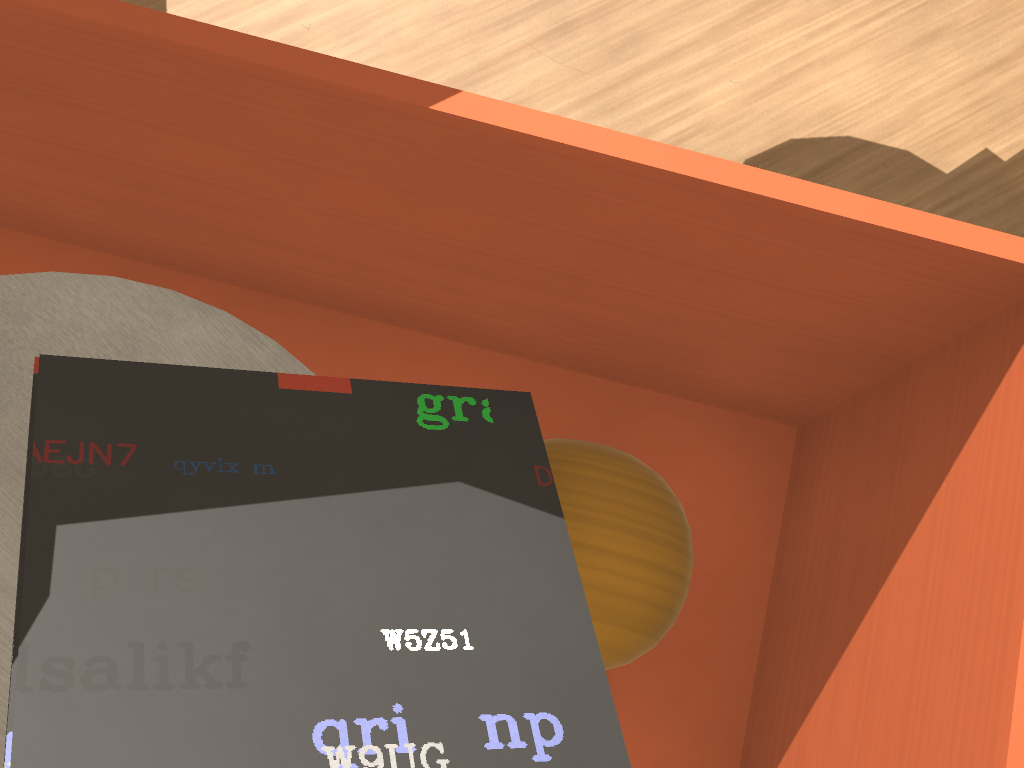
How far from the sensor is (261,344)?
349 mm

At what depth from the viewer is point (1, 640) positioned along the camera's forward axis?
1.005 ft

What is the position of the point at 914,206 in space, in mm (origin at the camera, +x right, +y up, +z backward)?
(149, 66, -444)

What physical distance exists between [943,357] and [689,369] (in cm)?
9.1

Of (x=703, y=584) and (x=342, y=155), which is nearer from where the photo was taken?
(x=342, y=155)

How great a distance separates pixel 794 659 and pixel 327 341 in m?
0.18

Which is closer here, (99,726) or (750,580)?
(99,726)

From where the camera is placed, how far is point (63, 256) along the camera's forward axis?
1.318ft

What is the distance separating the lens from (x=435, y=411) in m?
0.32

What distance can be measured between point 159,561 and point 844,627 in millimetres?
182

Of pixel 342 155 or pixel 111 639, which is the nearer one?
pixel 111 639

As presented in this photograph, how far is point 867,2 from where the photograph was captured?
461mm

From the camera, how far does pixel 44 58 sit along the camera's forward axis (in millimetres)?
267

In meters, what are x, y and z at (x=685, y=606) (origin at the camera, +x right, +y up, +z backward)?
(0.057, -0.074, -0.397)

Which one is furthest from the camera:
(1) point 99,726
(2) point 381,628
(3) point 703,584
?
(3) point 703,584

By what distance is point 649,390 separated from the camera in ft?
1.35

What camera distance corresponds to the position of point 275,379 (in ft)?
1.00

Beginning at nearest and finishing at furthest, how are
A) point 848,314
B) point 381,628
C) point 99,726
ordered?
point 99,726, point 381,628, point 848,314

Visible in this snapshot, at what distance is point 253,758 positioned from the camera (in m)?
0.24

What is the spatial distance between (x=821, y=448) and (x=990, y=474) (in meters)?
0.12

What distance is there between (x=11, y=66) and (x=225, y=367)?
0.10 meters

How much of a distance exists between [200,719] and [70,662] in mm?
28

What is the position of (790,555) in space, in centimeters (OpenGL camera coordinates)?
(9.0, -5.6, -38.9)
